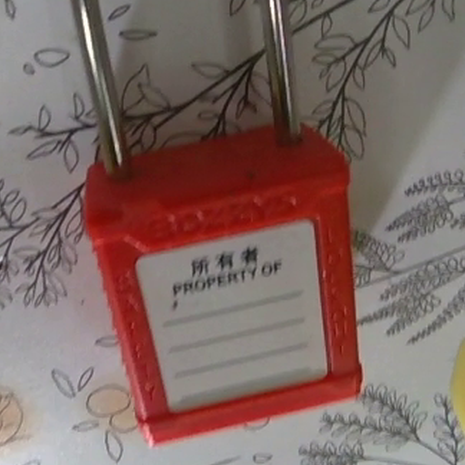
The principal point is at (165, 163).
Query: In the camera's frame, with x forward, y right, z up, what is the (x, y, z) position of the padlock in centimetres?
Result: (8.1, 0.8, -1.0)
